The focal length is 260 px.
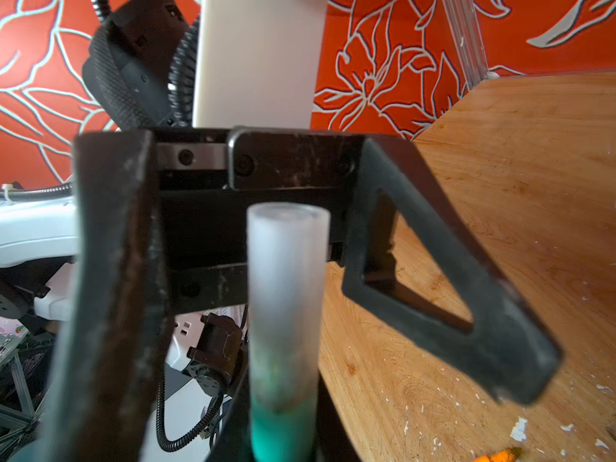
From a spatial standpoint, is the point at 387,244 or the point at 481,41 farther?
the point at 481,41

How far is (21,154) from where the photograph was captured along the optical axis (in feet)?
1.501

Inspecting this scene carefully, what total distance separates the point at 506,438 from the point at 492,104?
56.4 cm

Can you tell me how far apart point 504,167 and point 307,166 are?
483 mm

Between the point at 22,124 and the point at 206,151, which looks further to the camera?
the point at 22,124

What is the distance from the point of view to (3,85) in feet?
1.346

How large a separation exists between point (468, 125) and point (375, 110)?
0.661 feet

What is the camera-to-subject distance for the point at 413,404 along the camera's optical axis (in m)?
0.313

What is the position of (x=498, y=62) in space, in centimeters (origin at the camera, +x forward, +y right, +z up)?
(63.2, 43.3, 36.2)

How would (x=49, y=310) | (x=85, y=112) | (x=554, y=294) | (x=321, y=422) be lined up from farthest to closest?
1. (x=85, y=112)
2. (x=554, y=294)
3. (x=49, y=310)
4. (x=321, y=422)

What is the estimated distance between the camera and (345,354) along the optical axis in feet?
1.302

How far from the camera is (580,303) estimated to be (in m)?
0.295

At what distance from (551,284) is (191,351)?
44.0 centimetres

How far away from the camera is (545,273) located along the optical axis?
12.93 inches

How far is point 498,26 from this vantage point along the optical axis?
0.581m

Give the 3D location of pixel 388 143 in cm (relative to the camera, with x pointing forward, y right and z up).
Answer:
(10.5, 3.1, 3.2)

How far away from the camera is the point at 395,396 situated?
327 mm
